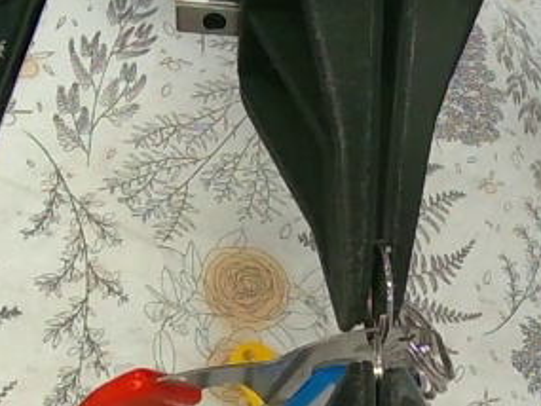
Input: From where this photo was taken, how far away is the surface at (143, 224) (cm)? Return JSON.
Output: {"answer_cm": 33.1}
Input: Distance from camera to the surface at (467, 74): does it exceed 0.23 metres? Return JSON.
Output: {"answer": true}
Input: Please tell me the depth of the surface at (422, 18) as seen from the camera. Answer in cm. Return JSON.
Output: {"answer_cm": 15.1}
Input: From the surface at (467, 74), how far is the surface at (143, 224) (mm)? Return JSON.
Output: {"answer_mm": 227}
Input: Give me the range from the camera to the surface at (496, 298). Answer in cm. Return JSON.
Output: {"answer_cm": 36.7}
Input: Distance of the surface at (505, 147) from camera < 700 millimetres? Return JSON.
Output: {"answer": true}
